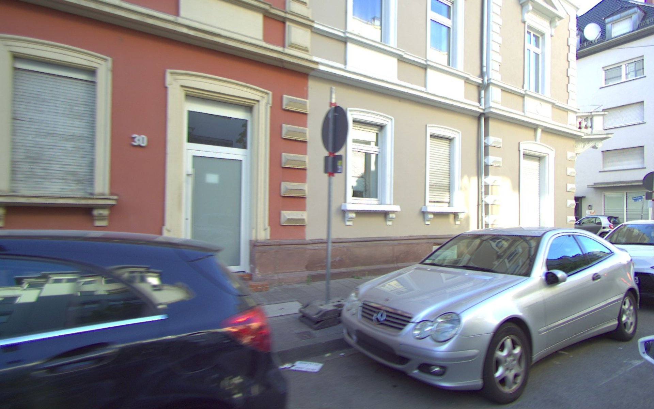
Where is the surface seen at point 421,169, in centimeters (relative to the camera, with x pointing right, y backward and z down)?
(230, -839, -91)

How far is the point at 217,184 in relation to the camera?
6.08m

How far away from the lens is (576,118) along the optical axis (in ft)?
40.5

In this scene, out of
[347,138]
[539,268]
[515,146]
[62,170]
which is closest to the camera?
[539,268]

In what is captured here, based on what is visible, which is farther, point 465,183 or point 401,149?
point 465,183

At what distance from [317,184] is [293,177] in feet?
1.81

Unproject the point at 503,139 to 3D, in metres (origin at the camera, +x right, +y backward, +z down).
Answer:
(5.12, -9.89, -1.91)

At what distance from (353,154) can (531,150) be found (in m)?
6.51

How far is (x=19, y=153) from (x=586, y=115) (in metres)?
15.7

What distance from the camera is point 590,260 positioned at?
3987mm

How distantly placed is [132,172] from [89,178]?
565mm

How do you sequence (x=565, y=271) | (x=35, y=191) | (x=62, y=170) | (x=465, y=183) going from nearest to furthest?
(x=565, y=271) < (x=35, y=191) < (x=62, y=170) < (x=465, y=183)

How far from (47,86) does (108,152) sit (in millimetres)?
1128

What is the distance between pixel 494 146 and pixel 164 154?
8.66 m

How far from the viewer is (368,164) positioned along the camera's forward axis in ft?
27.7

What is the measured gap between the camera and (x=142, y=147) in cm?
523

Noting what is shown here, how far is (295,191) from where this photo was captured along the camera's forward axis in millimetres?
6597

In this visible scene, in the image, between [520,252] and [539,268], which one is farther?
[520,252]

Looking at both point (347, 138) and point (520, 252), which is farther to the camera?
point (347, 138)

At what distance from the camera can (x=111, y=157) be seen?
5011 mm

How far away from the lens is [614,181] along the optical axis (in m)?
21.2

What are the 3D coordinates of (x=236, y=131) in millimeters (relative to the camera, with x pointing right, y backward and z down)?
(-2340, -8427, -1827)

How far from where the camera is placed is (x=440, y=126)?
8825mm
